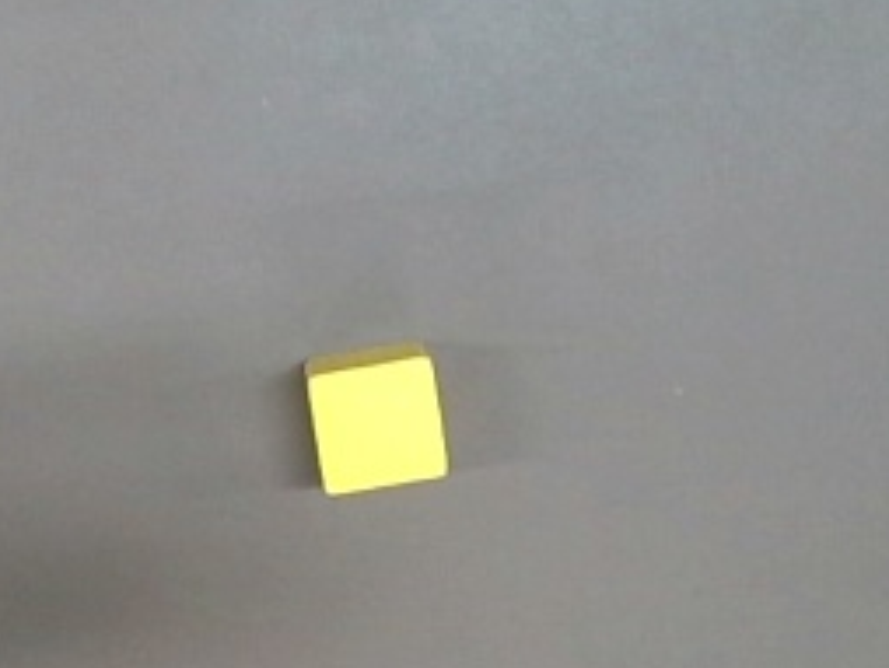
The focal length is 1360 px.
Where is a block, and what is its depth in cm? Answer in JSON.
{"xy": [376, 424], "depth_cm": 53.9}
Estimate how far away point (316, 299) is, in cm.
57.5
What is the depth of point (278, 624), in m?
0.603
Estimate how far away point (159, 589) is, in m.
0.601
